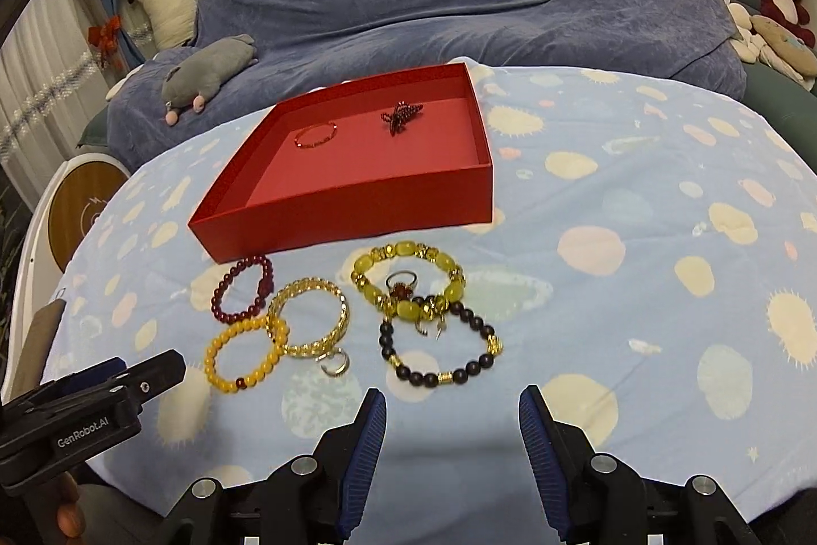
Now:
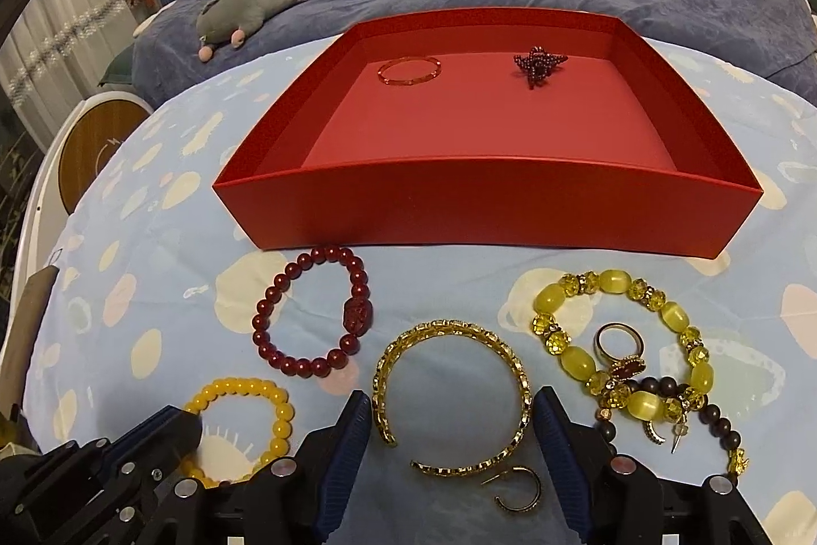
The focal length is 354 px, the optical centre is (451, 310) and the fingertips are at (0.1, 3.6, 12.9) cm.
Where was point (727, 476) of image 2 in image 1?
[487, 356]
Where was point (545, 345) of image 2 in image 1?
[358, 288]
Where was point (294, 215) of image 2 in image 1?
[233, 238]
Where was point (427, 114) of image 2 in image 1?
[320, 167]
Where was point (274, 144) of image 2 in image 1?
[225, 195]
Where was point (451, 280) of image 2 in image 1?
[315, 262]
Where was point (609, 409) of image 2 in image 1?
[390, 317]
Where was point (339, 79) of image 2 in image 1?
[268, 146]
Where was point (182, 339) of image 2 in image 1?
[168, 321]
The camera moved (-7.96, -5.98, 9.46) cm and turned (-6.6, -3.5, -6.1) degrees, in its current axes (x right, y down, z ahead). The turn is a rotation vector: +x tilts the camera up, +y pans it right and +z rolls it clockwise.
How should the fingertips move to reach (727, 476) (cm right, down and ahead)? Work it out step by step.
Same point in image 1: (487, 356)
Lens distortion: too large to triangulate
Depth ≈ 9.6 cm
Right of the camera ≈ 11.0 cm
Down from the camera ≈ 6.6 cm
Offset = (right, down, depth) - fingertips = (11.0, 6.6, 9.6) - (0.1, 3.6, 12.9) = (10.9, 3.0, -3.3) cm
Between the fingers? no
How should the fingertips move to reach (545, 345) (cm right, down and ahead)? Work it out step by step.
Same point in image 1: (358, 288)
Lens distortion: small
With the camera's turn undone = (358, 288) rotated by (6.6, 3.5, 6.1) degrees = (385, 239)
Disparity in x = 385 - 545 = -160 px
Pixels from centre = 385 - 451 = -66 px
Depth = (focal length · move right - pixels from centre · move ahead) / disparity = (354 · (-7.96) - (-66) · 9.46) / (-160) = (-2817.84 - (-624.36)) / (-160) = -2193.48 / (-160) = 13.7 cm
Right of the camera = (x - centre x) · depth / focal length = (545 - 451) · 13.7 / 354 = 3.6 cm
Down from the camera = (y - centre y) · depth / focal length = (345 - 310) · 13.7 / 354 = 1.4 cm
Offset = (right, down, depth) - fingertips = (3.6, 1.4, 13.7) - (0.1, 3.6, 12.9) = (3.5, -2.2, 0.8) cm
Between the fingers? no
